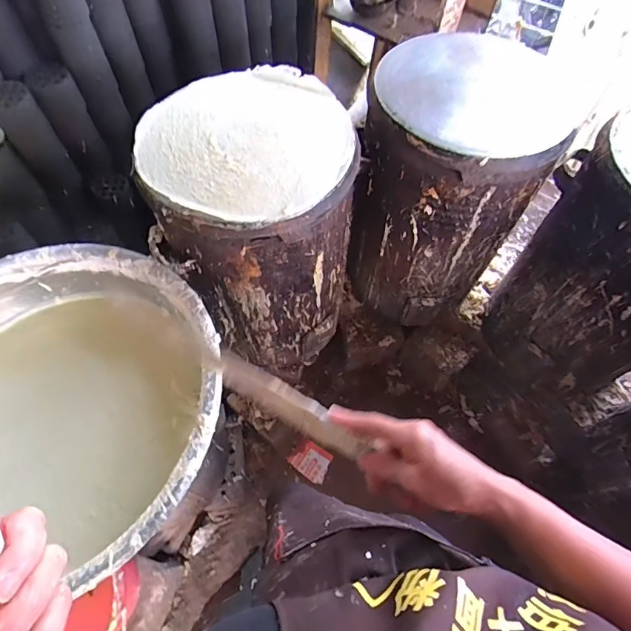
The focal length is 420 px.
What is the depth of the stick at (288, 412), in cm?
41.1
